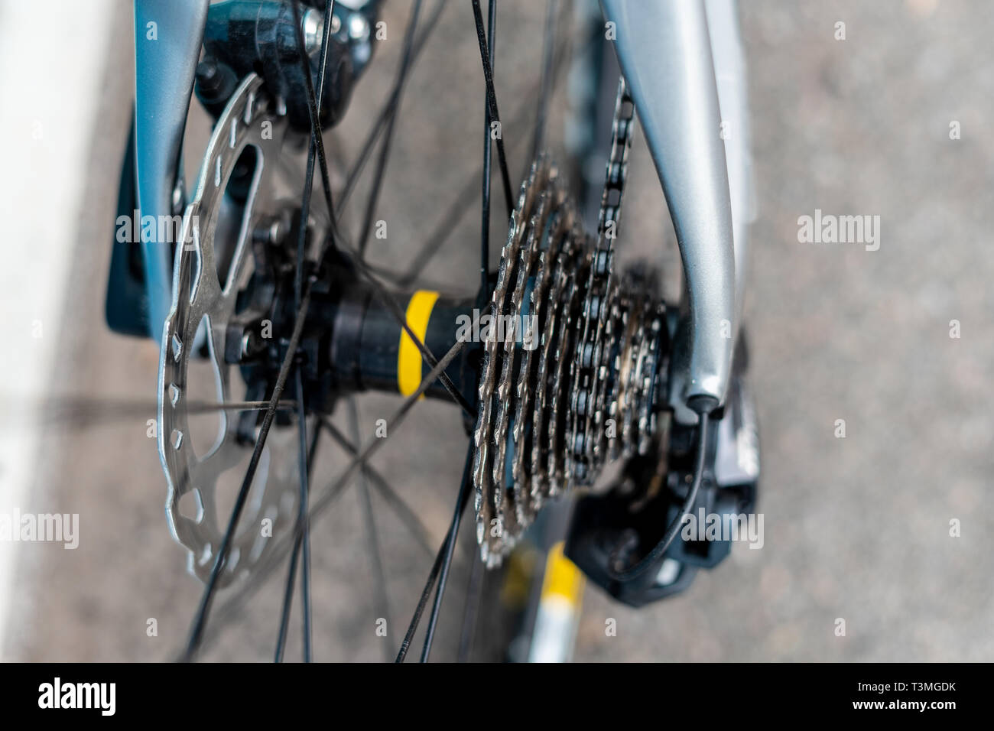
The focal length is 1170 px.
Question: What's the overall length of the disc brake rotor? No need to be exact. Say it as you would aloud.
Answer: Six inches

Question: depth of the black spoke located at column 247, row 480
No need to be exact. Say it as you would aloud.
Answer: Thirteen inches

